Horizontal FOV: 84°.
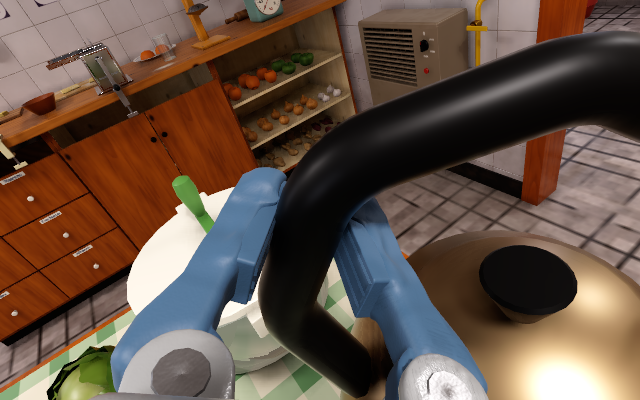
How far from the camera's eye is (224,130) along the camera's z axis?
72.10 inches

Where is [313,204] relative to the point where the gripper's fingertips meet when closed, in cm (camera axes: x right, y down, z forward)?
(0.3, 0.0, -3.5)

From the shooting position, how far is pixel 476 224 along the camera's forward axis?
154.9cm

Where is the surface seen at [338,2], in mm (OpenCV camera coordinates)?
(95, -1013, 1816)

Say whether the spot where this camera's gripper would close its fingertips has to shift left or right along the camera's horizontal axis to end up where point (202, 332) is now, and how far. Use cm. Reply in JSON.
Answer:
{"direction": "left", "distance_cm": 1.7}

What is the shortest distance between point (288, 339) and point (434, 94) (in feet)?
0.304

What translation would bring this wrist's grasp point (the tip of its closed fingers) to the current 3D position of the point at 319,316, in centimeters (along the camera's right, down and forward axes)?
(0.5, 4.2, 0.7)

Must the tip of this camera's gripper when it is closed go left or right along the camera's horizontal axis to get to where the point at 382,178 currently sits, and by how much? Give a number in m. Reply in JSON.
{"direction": "right", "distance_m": 0.020}

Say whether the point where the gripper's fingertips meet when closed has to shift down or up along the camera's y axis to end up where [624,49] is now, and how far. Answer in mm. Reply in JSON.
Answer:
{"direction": "up", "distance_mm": 32}

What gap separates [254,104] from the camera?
2.403 meters

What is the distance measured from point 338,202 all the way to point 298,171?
0.043ft

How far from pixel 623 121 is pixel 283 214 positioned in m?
0.083

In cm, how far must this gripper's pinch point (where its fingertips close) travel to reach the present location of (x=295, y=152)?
213.4

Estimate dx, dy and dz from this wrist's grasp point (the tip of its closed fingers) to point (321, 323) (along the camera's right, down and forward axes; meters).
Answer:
(0.005, 0.044, 0.008)

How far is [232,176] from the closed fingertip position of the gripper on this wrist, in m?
1.901

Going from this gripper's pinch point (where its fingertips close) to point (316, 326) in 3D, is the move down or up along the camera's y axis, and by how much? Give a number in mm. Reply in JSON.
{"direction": "down", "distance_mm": 44}

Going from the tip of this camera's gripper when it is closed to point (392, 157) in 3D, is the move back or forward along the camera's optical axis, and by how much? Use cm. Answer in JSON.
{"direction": "back", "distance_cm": 4.3}

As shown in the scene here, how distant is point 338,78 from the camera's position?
7.331 feet

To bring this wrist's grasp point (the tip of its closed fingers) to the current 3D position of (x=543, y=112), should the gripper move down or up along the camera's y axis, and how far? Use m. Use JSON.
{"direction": "up", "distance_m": 0.020}

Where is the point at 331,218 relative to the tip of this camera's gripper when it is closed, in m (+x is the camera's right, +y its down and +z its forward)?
(0.008, 0.004, -0.032)
